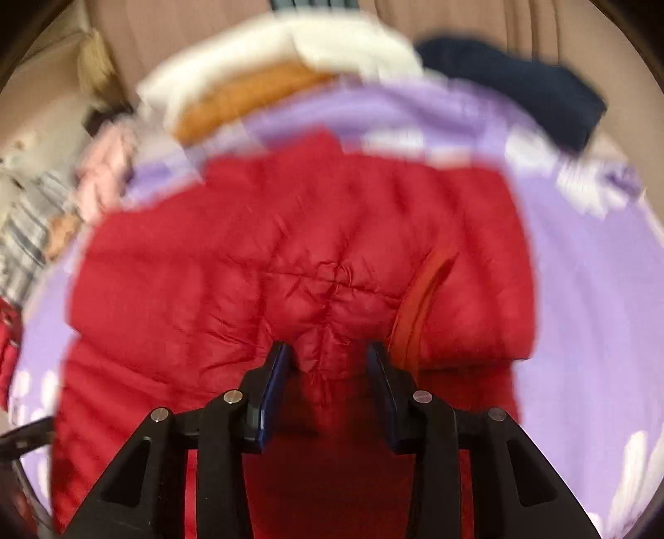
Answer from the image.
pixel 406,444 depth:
6.5 cm.
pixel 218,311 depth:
14.9 cm.
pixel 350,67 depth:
27.1 cm.
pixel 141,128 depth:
42.1 cm.
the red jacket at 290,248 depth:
15.9 cm.
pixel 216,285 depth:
15.9 cm.
